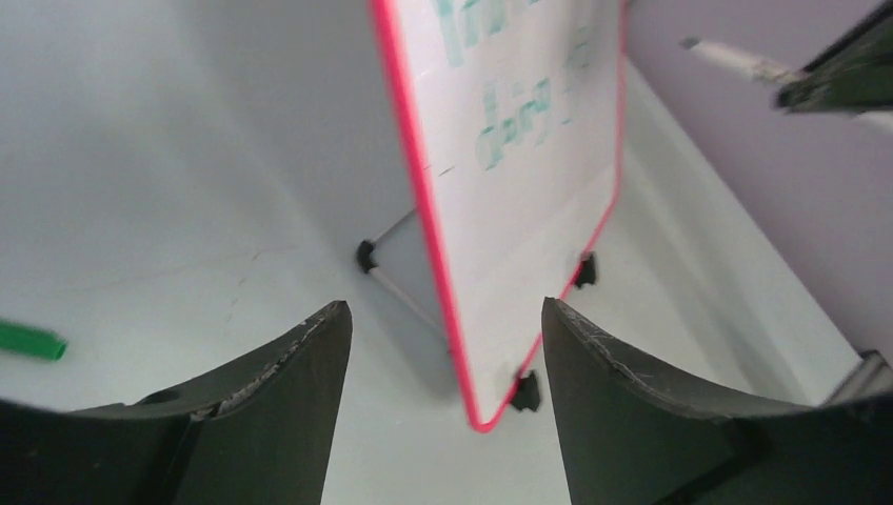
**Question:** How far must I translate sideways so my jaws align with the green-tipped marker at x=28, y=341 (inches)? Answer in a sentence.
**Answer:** Measured sideways from the fingers, the position of the green-tipped marker at x=28, y=341 is 8.0 in left.

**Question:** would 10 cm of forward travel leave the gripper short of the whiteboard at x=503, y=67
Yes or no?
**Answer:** Yes

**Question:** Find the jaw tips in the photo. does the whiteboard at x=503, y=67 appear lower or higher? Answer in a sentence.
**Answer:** In the photo, the whiteboard at x=503, y=67 appears higher than the jaw tips.

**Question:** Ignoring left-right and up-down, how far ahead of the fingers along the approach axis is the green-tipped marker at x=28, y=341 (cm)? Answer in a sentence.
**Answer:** The forward offset of the green-tipped marker at x=28, y=341 from the gripper's fingertips along the approach axis is 2.7 cm.

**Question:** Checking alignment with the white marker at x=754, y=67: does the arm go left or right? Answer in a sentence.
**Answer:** To grasp the white marker at x=754, y=67, the jaws have to slide right.

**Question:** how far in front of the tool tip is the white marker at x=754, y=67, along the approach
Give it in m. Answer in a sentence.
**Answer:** For the fingertips to be even with the white marker at x=754, y=67, the arm must advance 0.143 m.

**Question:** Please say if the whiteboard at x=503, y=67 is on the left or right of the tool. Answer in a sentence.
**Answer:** Relative to the gripper, the whiteboard at x=503, y=67 is on the right.

